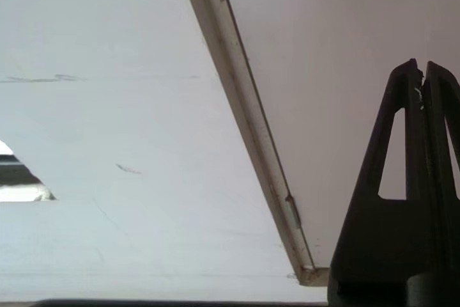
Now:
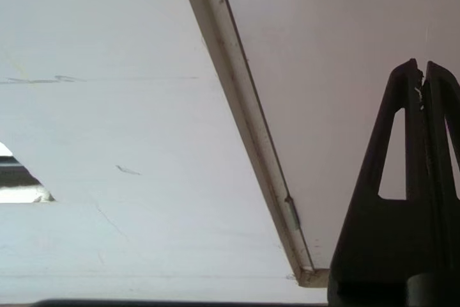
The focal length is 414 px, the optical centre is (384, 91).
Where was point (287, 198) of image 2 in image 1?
[288, 197]
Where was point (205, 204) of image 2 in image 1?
[205, 203]
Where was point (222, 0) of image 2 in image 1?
out of view
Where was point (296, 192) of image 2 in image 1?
[297, 191]
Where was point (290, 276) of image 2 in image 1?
[291, 275]
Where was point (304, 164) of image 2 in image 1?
[304, 163]
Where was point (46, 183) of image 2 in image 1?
[46, 182]
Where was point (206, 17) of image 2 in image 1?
[206, 16]
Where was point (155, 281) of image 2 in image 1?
[156, 280]
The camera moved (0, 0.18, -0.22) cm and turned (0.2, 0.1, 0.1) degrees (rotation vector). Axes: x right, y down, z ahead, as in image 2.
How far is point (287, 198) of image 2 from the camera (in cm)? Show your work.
Match in image 1: (288, 197)
Lens distortion: small
Corrected for the turn = (288, 197) rotated by (-0.2, -0.1, -0.1) degrees = (287, 199)
Parallax in y = 199 - 198 = 1 px, too small to triangulate
Depth by eye ≈ 81.1 cm
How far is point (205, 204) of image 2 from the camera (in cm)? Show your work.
Match in image 1: (205, 203)
Lens distortion: small
Corrected for the turn = (205, 203) rotated by (-0.2, -0.1, -0.1) degrees = (204, 205)
Parallax in x = 204 - 205 = -1 px, too small to triangulate
Depth by eye ≈ 78.3 cm
